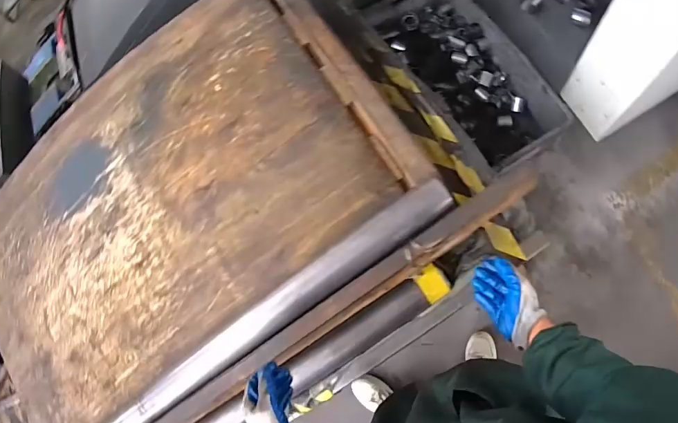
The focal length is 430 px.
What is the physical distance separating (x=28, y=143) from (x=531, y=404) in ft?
5.27

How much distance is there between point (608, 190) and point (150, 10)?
1628 millimetres

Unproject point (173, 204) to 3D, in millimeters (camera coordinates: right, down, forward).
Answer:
(-348, -19, 845)

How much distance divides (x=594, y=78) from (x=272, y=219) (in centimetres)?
94.7

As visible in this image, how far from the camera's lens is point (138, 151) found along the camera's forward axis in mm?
865

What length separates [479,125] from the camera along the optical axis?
1426 mm

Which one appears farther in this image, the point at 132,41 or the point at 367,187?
the point at 132,41

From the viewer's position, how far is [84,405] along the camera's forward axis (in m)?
0.78

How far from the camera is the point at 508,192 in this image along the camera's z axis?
721mm

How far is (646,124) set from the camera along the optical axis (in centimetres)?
128.9

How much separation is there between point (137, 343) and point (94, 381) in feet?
0.53

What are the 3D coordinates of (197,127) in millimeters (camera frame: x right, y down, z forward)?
(-302, -178, 852)

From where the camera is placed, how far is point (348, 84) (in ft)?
2.67

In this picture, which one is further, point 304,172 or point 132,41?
point 132,41

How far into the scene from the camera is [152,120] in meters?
0.88

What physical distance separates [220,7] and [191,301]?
0.65 m

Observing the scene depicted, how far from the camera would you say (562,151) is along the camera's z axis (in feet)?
4.66

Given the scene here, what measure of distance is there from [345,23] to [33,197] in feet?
2.95

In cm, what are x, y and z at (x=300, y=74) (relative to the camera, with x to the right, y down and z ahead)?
(-8.6, -28.0, 84.0)

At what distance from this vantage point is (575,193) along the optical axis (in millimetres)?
1344
